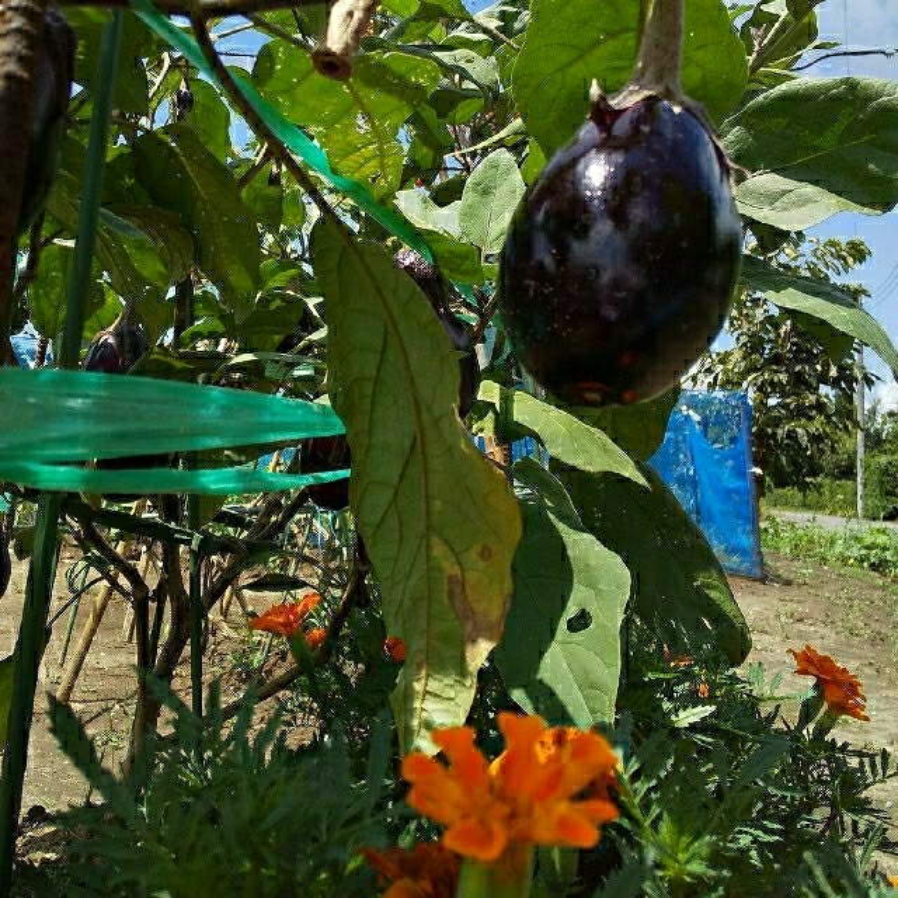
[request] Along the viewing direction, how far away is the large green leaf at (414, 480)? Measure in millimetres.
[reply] 587 millimetres or so.
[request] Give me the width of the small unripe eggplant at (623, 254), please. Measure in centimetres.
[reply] I'd say 7.9 centimetres.
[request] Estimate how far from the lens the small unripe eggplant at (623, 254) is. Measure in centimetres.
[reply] I'd say 52.2 centimetres.
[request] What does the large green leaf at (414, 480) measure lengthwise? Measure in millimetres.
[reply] 184 millimetres, roughly.
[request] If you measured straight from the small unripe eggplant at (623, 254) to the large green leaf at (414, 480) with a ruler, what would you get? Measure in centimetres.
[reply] I'd say 12.4 centimetres.
